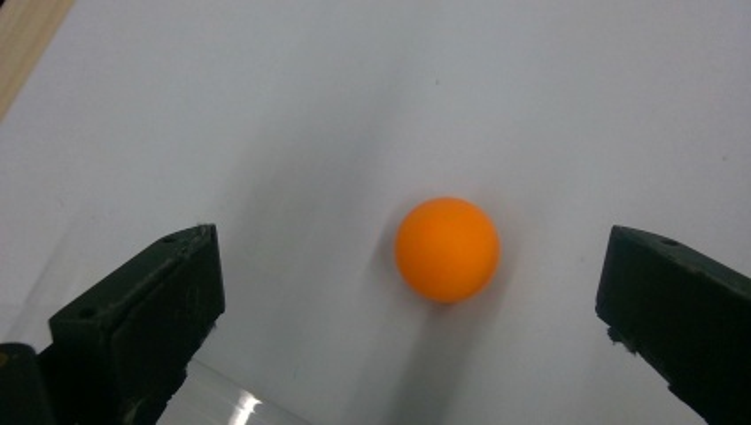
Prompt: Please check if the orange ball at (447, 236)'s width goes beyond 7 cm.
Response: no

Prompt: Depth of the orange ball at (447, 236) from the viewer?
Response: about 133 mm

